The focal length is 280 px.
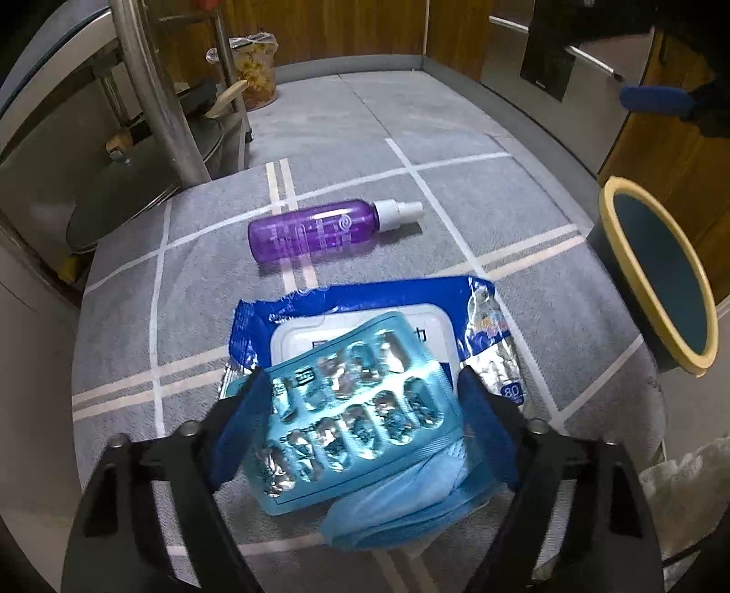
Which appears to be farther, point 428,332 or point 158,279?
point 158,279

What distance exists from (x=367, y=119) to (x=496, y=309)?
825mm

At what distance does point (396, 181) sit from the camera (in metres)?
0.239

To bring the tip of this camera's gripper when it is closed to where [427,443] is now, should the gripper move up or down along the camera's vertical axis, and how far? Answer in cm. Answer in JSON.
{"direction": "down", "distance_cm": 2.3}

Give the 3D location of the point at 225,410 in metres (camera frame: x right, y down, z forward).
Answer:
(-0.043, 0.035, 0.076)

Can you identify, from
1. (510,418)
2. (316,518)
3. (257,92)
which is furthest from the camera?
(257,92)

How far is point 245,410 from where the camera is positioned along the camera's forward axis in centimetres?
8.2

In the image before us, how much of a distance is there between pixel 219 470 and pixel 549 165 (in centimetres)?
94.7

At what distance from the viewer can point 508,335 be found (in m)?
0.143

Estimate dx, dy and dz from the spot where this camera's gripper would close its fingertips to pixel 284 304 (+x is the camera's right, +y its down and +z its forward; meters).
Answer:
(-0.044, -0.032, 0.026)

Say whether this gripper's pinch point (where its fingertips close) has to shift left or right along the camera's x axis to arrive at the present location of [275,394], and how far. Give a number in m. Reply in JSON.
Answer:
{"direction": "left", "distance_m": 0.038}

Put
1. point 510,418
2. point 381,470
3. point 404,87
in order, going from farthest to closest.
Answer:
point 404,87 > point 381,470 > point 510,418

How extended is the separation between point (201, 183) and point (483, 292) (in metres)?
0.297

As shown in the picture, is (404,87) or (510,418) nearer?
(510,418)

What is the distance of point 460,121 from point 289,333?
0.946m

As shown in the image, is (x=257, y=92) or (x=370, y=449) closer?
(x=370, y=449)

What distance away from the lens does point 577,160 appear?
52.1 centimetres

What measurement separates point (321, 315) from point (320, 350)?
24 millimetres

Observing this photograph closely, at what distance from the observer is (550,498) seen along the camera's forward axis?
0.135ft

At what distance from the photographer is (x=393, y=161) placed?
0.834 ft

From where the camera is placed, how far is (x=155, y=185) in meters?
0.263

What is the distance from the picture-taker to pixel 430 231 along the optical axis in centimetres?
21.0

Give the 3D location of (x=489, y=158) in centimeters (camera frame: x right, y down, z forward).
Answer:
(14.1, -15.7, 26.0)

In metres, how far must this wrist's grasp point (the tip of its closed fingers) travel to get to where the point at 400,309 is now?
0.041

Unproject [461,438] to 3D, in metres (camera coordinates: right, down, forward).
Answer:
(0.041, 0.057, 0.100)

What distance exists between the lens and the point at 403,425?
0.340 feet

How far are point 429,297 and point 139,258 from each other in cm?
25.7
